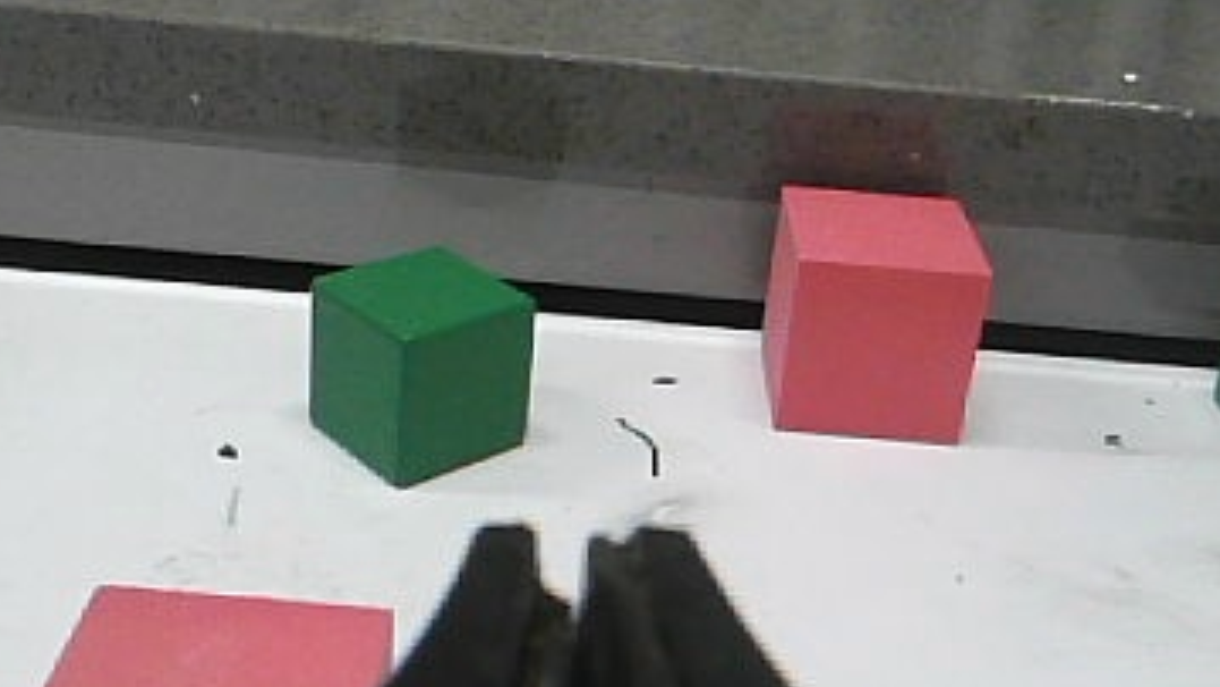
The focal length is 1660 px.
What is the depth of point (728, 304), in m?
0.598
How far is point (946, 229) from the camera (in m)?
0.533
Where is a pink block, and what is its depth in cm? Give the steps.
Position in the image: (881, 277)
Edges: (867, 432), (887, 195)
Size in pixels = sqrt((887 - 867)^2 + (432 - 195)^2) = 238 px
Physical size ≈ 7.9 cm
Distance = focal length * physical size / size in pixels = 1660 * 7.9 / 238 = 55.1 cm
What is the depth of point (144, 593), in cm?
32.7
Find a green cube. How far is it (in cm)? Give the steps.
Position in the image: (419, 341)
Edges: (421, 253), (421, 477)
Size in pixels = 477 - 253 = 224 px
Physical size ≈ 6.8 cm
Distance = focal length * physical size / size in pixels = 1660 * 6.8 / 224 = 50.4 cm
